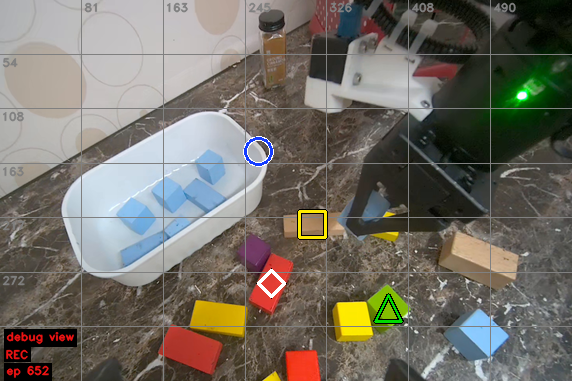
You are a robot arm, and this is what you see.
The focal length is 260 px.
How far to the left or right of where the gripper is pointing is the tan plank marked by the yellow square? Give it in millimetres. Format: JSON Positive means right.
{"right_mm": 75}

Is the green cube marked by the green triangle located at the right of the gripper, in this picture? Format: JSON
{"value": true}

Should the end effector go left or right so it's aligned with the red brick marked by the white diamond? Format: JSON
{"value": "right"}

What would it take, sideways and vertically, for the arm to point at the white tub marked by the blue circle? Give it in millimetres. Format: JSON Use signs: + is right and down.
{"right_mm": 6, "down_mm": -11}

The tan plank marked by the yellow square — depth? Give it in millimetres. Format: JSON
{"value_mm": 337}

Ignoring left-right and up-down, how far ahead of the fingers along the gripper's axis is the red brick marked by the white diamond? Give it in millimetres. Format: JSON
{"value_mm": 177}

